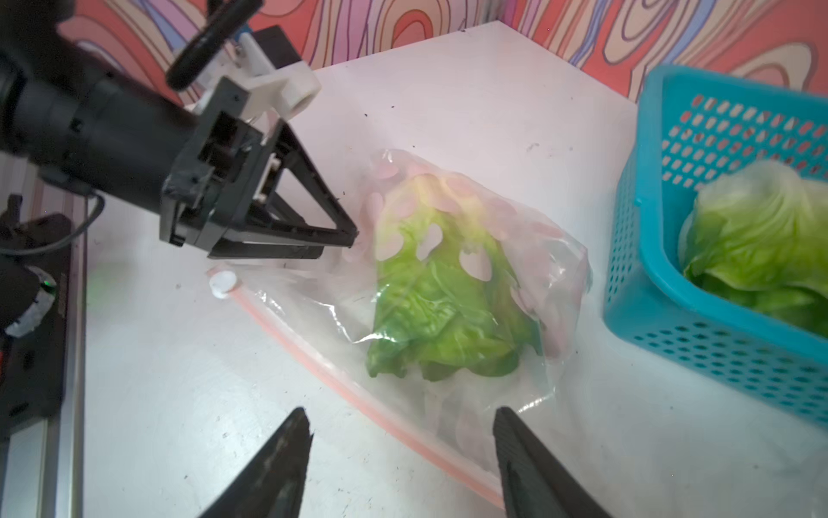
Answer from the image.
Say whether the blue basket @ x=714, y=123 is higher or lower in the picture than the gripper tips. higher
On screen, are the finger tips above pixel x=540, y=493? yes
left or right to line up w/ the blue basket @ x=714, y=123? right
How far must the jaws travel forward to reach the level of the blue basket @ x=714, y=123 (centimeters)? 25.4 centimeters
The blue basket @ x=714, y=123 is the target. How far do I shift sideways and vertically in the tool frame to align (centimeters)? 31.1 centimeters right and 7.2 centimeters up
